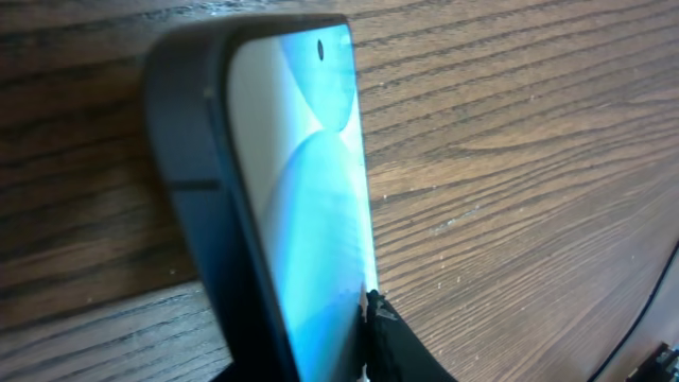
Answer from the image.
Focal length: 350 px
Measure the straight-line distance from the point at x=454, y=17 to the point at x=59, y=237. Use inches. Straight-line distance, the point at x=454, y=17 to the point at x=59, y=237: 5.1 inches.
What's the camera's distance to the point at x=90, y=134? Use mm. The camera is separated from the point at x=90, y=134 by 74 millimetres.
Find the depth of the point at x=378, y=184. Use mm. Looking through the camera, the point at x=378, y=184 is about 121 millimetres away.
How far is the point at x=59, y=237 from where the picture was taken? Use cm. The point at x=59, y=237 is at a depth of 7.8 centimetres.
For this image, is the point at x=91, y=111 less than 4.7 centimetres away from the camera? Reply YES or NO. NO
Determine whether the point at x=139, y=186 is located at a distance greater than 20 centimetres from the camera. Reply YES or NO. NO
